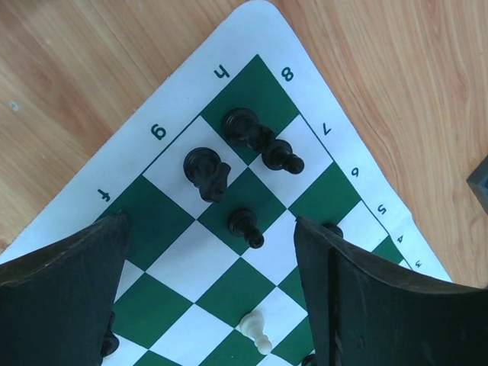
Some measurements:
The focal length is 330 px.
* **the white pawn near 251,324 sideways distance from gripper:** Right by 23 mm
* **the black pawn near 242,219 side-to-side offset:** Right by 16 mm
